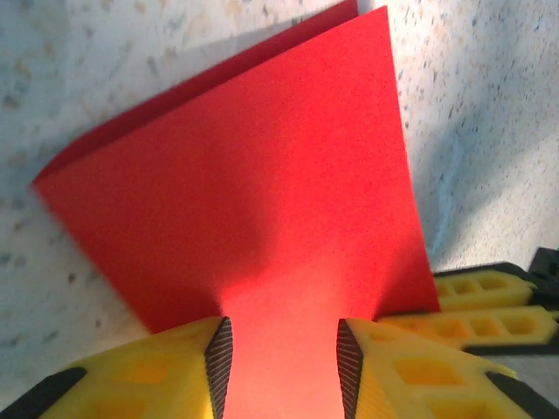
does the camera sit more than 5cm from the red sheet at (254, 175)
A) Yes B) No
Answer: A)
Give the depth of the spot at (474, 159) relative to the camera.
A) 11.7cm B) 18.7cm C) 7.3cm D) 4.6cm
Answer: B)
I'd like the distance from the camera to the spot at (44, 74).
A) 10.1cm B) 5.8cm
Answer: B)
Quick one: depth of the spot at (339, 195)?
A) 6.9cm B) 18.4cm C) 11.2cm D) 4.2cm
Answer: C)
Tell me the distance from the viewpoint to the spot at (126, 165).
A) 43.0cm B) 12.8cm C) 23.5cm D) 7.0cm
Answer: D)
distance camera the spot at (337, 241)
A) 6.5cm B) 11.9cm
Answer: B)
